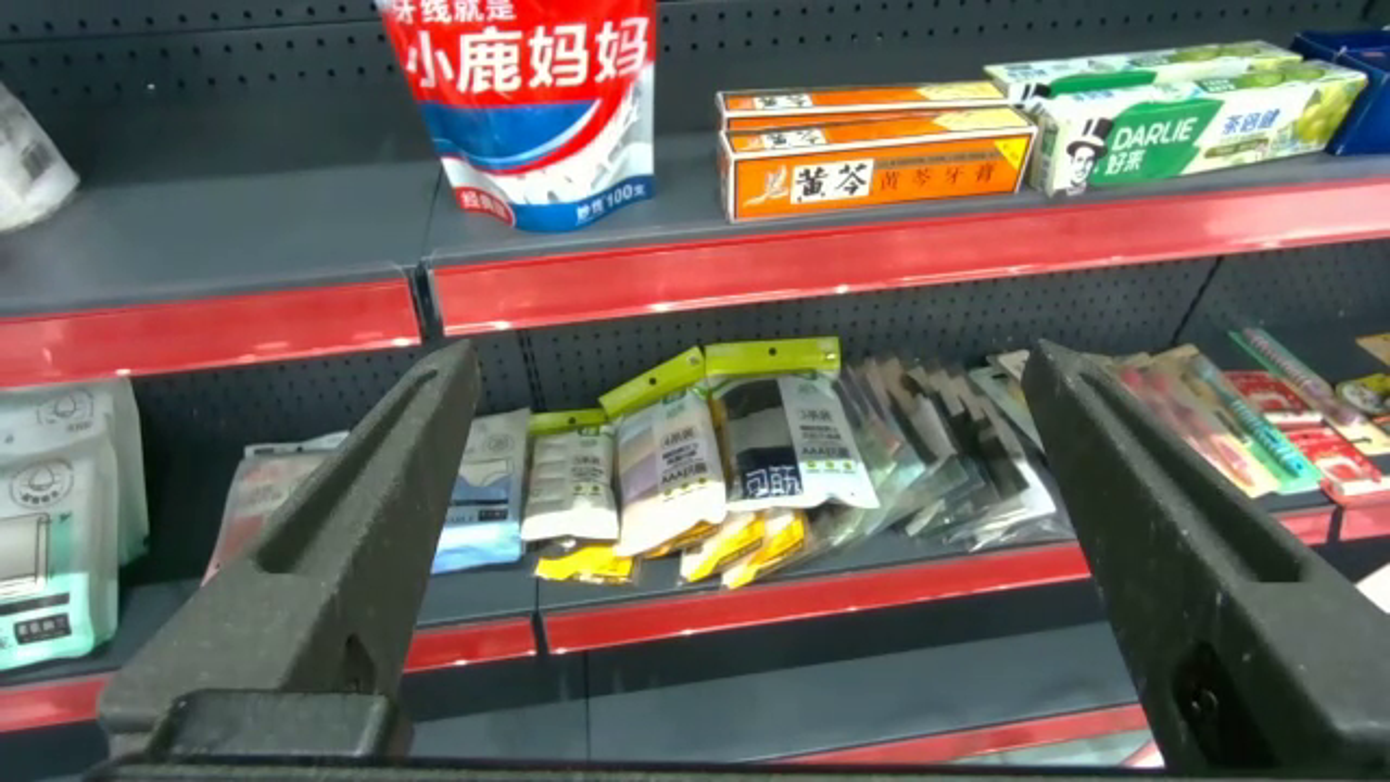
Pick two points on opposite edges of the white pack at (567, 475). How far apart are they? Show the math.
True size: about 8.5 cm
Opposite edges: (531, 476), (611, 474)
Size in the image = sqrt((611 - 531)^2 + (476 - 474)^2) = 80 px
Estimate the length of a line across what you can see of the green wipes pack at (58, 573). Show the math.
True size: about 19.7 cm
Opposite edges: (58, 448), (58, 657)
Size in the image = 657 - 448 = 209 px
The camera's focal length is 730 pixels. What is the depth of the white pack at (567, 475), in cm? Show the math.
Depth = focal length * true size / size in the image = 730 * 8.5 / 80 = 77.6 cm
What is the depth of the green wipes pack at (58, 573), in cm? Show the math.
Depth = focal length * true size / size in the image = 730 * 19.7 / 209 = 68.8 cm
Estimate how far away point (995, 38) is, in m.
0.73
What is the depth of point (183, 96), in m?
0.60
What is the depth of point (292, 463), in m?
0.79
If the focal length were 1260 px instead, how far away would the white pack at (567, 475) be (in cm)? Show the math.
Depth = focal length * true size / size in the image = 1260 * 8.5 / 80 = 133.9 cm
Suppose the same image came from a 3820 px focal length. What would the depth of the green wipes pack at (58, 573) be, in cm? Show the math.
Depth = focal length * true size / size in the image = 3820 * 19.7 / 209 = 360.1 cm
